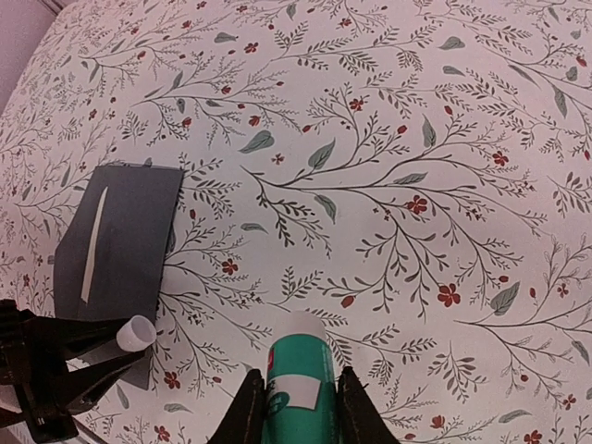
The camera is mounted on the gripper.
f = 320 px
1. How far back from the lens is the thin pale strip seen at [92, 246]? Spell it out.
Twenty-nine centimetres
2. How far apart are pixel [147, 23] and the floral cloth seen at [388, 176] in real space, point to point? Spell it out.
Forty-two centimetres
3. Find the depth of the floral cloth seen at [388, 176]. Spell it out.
Twenty-five centimetres
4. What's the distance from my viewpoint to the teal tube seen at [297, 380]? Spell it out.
Eight centimetres
